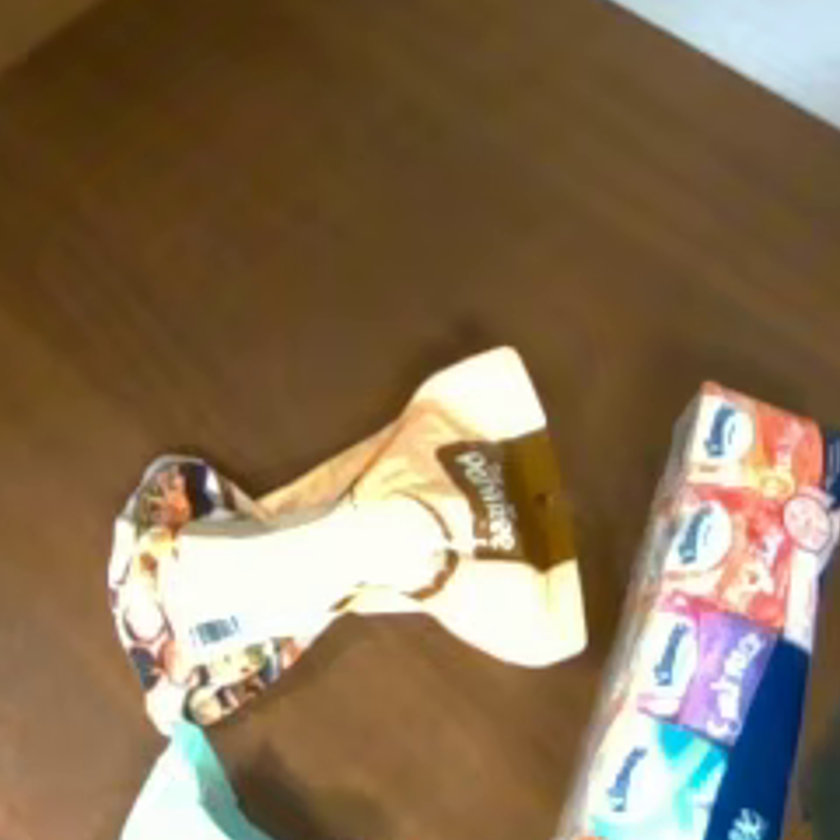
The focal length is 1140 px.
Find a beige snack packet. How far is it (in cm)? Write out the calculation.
Pixel: (418, 526)
Endpoints: (113, 597), (561, 498)
Size in pixels = √((561 − 113)² + (597 − 498)²) = 459 px
Physical size ≈ 21.4 cm
Distance from the camera = focal length × physical size ÷ size in pixels = 1140 × 21.4 ÷ 459 = 53.2 cm
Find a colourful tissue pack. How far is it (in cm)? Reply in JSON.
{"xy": [666, 834], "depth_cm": 43.3}
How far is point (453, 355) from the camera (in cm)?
60.7
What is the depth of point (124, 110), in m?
0.705
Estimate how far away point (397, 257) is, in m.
0.641
